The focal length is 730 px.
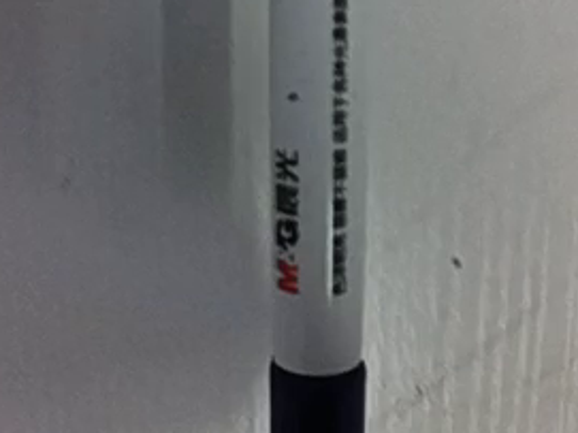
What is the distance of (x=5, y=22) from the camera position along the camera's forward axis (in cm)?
10.9

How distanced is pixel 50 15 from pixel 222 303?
0.057 m

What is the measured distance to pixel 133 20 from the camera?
0.371 ft

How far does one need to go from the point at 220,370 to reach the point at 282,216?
0.065 meters

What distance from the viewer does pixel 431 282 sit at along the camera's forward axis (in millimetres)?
134

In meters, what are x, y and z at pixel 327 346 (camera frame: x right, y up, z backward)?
(0.004, -0.014, -0.075)

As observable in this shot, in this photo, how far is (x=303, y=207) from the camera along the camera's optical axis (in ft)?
0.233

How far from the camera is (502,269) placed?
137 mm

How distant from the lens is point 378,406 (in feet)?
0.450

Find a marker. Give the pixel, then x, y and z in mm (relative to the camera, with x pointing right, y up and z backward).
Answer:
(314, 41), at (2, 16, -67)

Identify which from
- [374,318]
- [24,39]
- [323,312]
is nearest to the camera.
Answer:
[323,312]

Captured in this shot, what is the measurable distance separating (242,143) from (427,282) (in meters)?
0.044

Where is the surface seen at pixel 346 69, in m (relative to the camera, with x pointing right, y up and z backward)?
(0.006, 0.014, -0.068)

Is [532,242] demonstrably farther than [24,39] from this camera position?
Yes

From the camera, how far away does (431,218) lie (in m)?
0.131

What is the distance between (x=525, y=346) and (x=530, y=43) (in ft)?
0.200

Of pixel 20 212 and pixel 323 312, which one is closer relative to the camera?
pixel 323 312

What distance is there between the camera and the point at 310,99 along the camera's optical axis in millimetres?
69
